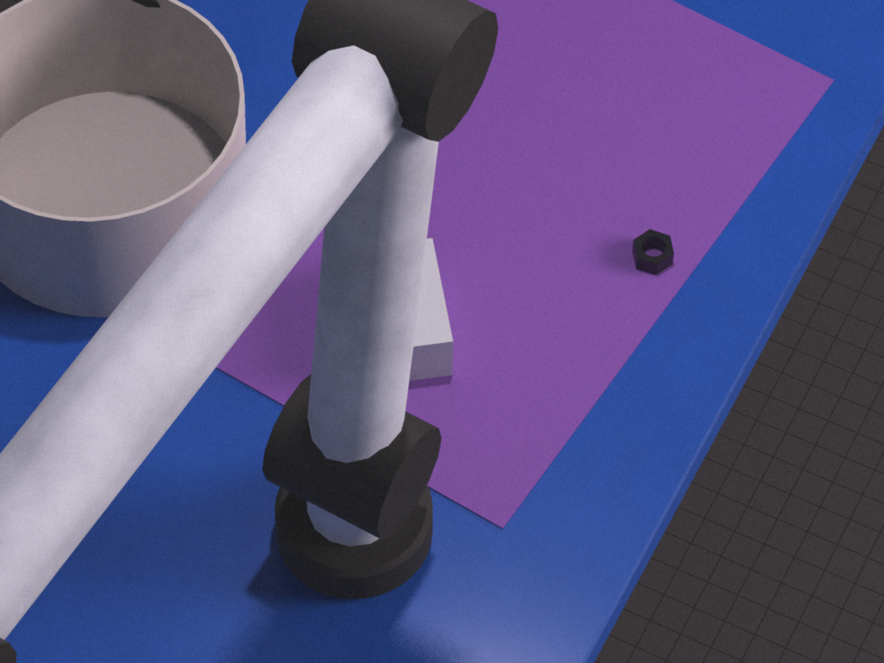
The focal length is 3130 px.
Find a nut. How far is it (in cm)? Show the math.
Position in the image: (653, 242)
Opposite edges: (632, 245), (672, 258)
Size in the image = sqrt((672 - 632)^2 + (258 - 245)^2) = 42 px
True size: about 2.9 cm
Depth = focal length * true size / size in the image = 3130 * 2.9 / 42 = 216.1 cm
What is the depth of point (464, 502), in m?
2.040
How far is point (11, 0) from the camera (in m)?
3.494
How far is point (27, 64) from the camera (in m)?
2.169
